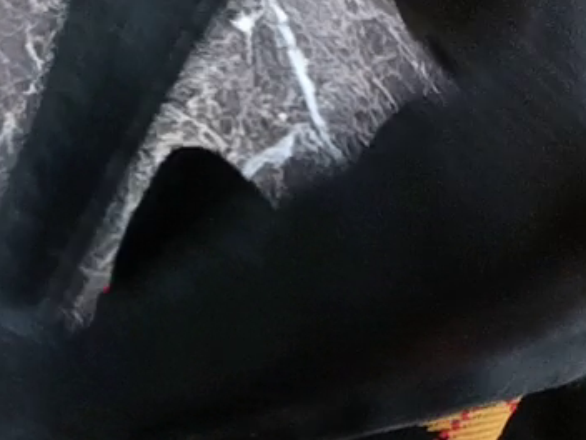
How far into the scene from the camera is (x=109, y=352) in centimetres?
4.3

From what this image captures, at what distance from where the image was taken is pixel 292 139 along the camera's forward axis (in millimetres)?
151

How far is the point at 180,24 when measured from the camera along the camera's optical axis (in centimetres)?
5.0

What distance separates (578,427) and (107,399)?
15.3 cm

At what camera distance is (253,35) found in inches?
6.43

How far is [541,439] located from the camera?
0.141 m

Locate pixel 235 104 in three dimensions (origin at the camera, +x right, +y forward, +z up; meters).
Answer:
(-0.015, 0.148, 0.031)

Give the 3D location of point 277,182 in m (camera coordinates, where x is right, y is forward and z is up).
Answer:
(-0.004, 0.142, 0.009)

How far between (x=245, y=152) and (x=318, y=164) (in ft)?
0.070

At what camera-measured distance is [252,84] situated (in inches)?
6.06

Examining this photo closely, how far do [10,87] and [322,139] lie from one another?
0.082 meters

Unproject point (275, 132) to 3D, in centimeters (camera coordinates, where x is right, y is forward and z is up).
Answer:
(-0.4, 15.0, 2.3)

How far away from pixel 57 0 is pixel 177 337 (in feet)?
0.427

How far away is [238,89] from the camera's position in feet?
0.494

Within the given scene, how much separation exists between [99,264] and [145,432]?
0.251ft

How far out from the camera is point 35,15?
0.432 feet

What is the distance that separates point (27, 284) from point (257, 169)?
9.3cm

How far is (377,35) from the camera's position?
0.631 feet
